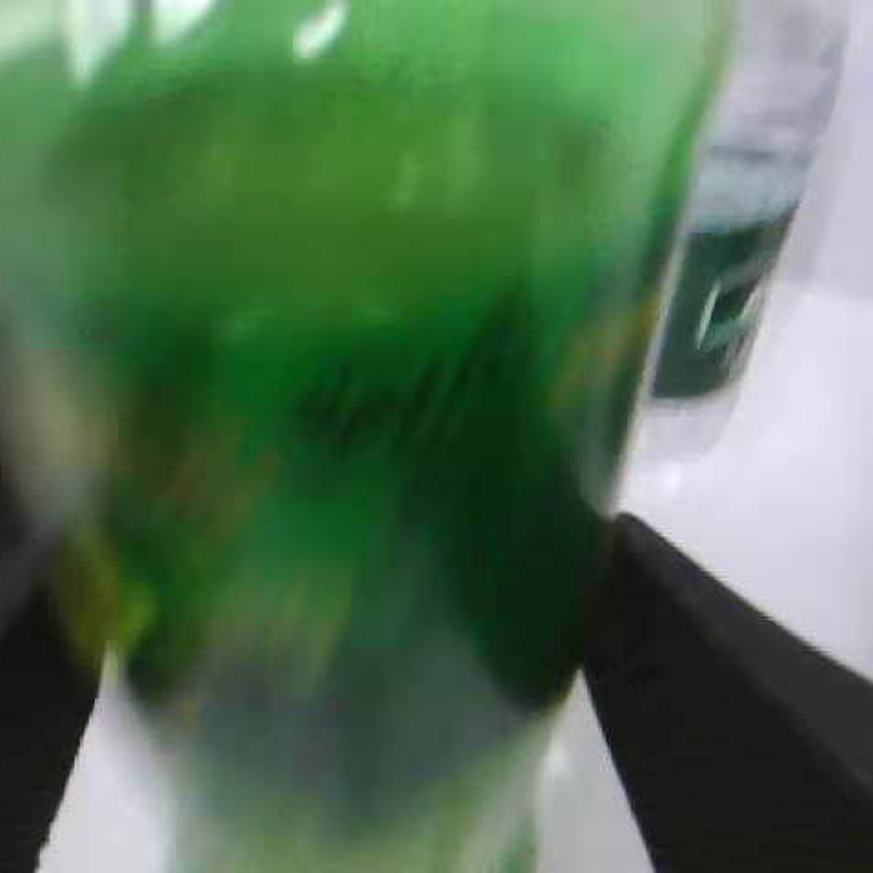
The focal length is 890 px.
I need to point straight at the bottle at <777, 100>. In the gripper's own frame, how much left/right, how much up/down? It's 8.2 centimeters right and 5.5 centimeters up.
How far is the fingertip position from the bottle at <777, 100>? Around 12.4 centimeters, I'd say.
